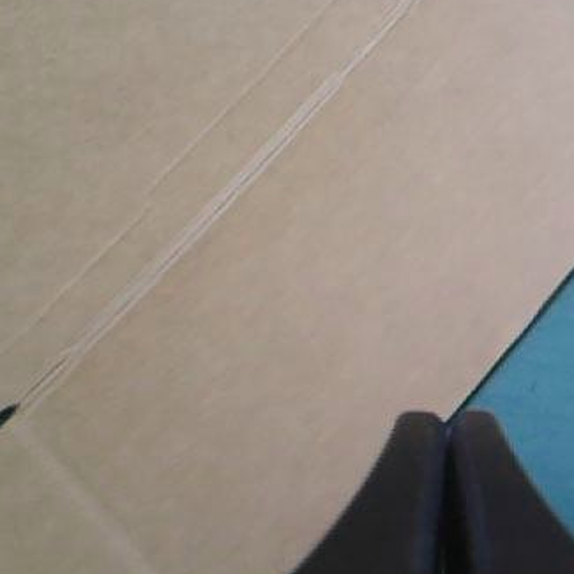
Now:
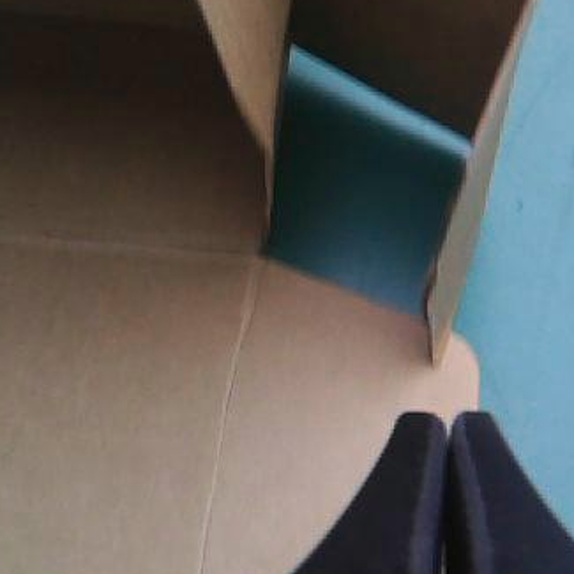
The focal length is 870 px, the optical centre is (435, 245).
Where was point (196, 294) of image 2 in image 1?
out of view
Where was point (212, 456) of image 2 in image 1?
out of view
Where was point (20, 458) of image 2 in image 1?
out of view
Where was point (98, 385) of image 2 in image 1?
out of view
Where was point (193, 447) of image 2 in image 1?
out of view
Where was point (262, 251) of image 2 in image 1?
out of view
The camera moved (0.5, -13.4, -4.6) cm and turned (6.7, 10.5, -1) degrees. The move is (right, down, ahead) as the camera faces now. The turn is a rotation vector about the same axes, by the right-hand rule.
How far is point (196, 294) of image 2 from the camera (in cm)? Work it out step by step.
In image 1: out of view, so can't triangulate
Depth by eye ≈ 36.1 cm
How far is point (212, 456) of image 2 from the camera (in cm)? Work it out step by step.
In image 1: out of view, so can't triangulate
Depth by eye ≈ 33.4 cm
